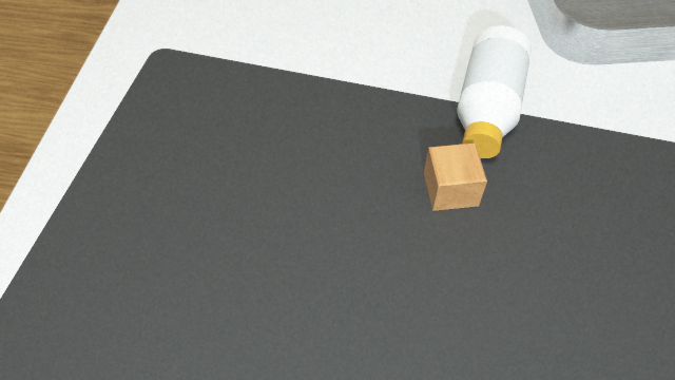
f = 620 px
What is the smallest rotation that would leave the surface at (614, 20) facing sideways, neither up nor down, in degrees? 90°.
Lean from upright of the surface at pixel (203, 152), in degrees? 90°.
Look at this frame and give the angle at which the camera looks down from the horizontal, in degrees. 56°.
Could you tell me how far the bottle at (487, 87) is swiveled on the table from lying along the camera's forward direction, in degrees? 17°.
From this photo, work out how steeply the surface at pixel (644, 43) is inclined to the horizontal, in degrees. 90°.
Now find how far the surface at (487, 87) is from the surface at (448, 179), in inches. 3.6 in.
